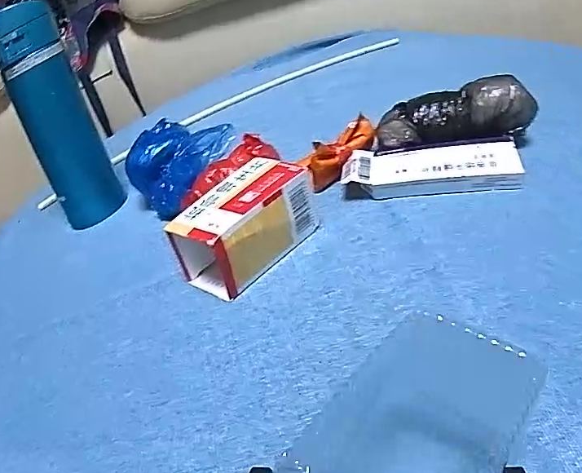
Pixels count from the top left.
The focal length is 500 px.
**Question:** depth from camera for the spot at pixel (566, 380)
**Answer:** ~183 millimetres

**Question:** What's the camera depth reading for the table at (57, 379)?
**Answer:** ~282 millimetres

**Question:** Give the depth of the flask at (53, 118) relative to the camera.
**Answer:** ~408 millimetres

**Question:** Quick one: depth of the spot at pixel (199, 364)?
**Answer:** ~255 millimetres

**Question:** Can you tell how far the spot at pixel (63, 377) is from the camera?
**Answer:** ~283 millimetres

